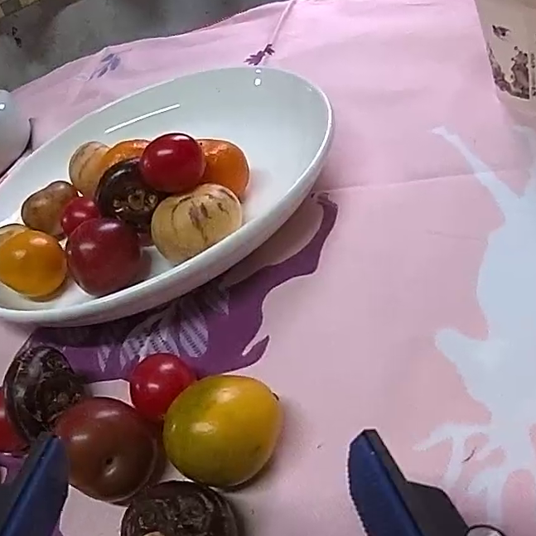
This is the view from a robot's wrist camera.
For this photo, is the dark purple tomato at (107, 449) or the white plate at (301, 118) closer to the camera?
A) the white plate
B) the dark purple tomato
B)
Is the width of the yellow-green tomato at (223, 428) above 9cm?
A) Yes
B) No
B)
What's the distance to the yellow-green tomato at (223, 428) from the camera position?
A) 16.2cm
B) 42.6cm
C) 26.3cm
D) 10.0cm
A)
